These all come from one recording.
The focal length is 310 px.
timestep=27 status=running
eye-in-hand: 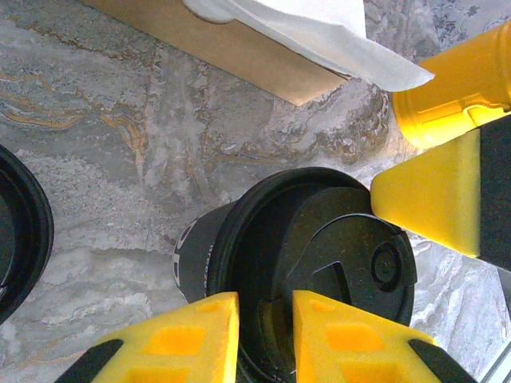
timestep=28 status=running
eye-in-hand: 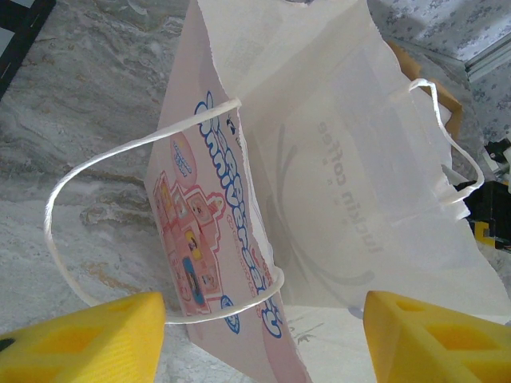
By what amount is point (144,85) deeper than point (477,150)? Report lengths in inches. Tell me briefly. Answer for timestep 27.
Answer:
5 in more distance.
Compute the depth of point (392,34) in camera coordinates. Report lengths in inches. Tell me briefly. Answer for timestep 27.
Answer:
About 13 in from the camera.
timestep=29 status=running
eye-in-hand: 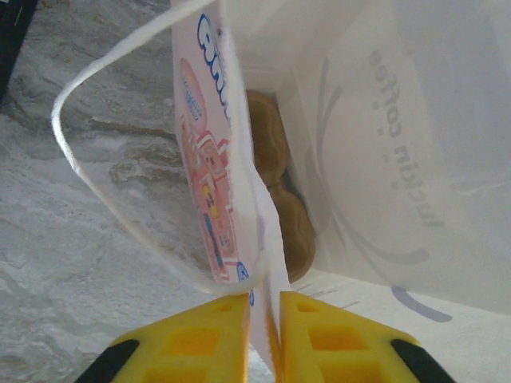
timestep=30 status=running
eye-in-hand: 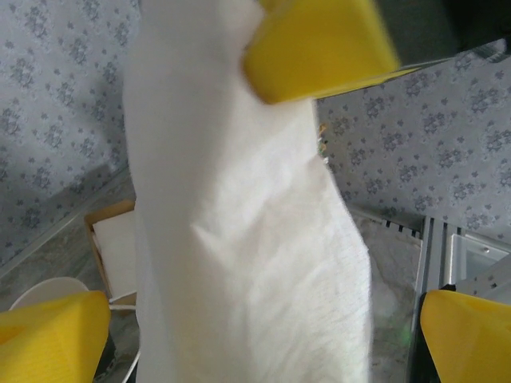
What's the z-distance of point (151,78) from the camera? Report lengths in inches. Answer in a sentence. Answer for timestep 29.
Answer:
It's about 15 in away.
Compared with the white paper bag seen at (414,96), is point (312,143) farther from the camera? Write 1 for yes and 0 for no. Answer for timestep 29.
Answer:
1
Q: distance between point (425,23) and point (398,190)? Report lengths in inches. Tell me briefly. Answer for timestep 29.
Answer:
Looks like 4 in.
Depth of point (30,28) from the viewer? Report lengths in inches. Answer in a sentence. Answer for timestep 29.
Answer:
Its depth is about 14 in.
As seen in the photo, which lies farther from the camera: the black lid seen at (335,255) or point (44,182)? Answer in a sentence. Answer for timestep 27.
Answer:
That's point (44,182).
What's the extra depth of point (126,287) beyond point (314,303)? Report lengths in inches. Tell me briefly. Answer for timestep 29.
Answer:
by 10 in
